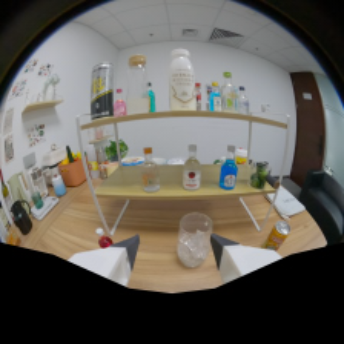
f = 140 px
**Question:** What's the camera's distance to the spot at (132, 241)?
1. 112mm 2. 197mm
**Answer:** 1

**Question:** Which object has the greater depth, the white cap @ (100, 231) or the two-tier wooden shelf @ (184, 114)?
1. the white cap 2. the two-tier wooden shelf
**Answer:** 1

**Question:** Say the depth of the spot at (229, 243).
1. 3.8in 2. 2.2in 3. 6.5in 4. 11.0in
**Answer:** 1

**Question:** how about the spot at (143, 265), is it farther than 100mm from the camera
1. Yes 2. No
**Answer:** 1

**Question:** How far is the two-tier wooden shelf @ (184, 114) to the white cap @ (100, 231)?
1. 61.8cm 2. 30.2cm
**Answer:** 2

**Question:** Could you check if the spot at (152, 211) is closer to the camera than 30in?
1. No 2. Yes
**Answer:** 2

